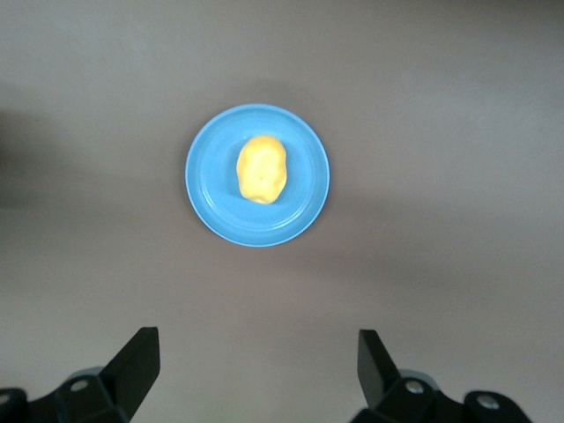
In the left-right direction, the plate seen at (211, 192) is displaced from the claw by 9.0 cm to the left.
Straight-line range from the fingertips to the potato seen at (262, 169): 29.8 cm.
Along the tool axis, the plate seen at (211, 192) sits beyond the tool tip by 33.4 cm.
In image space, the end effector points at the plate seen at (211, 192) after moving up.
